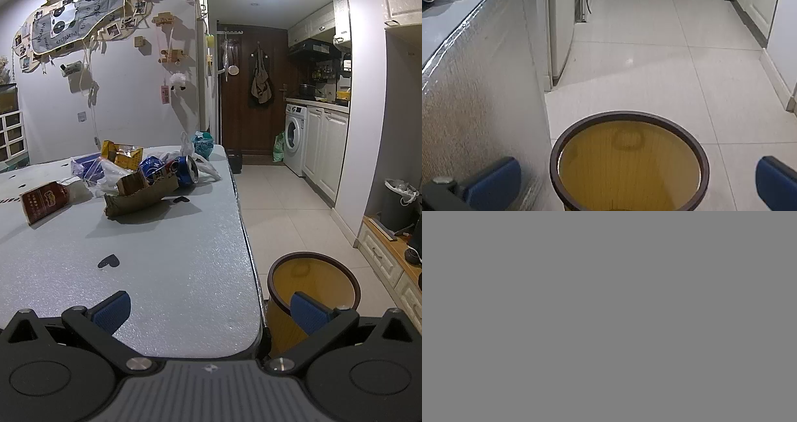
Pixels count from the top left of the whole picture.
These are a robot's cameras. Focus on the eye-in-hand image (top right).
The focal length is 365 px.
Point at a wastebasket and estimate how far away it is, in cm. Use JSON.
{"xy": [628, 185], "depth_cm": 73.4}
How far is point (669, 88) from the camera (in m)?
1.678
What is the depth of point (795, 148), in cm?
136.2
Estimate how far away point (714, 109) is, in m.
1.561
